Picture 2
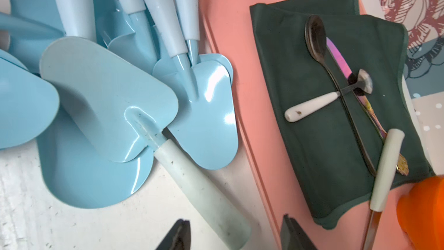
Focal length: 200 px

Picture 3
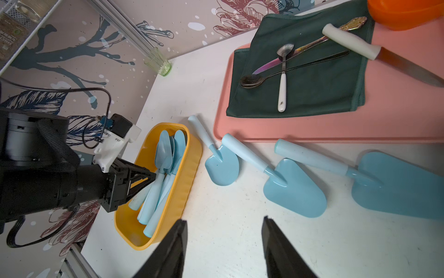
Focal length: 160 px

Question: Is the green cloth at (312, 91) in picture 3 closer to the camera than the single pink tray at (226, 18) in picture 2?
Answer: No.

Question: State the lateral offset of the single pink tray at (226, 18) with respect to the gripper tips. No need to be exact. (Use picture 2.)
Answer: Left by 0.01m.

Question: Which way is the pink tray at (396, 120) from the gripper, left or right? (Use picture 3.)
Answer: Right.

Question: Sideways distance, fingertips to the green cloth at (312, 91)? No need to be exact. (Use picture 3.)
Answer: Right by 0.17m.

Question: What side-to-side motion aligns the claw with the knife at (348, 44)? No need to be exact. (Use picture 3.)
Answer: Right by 0.22m.

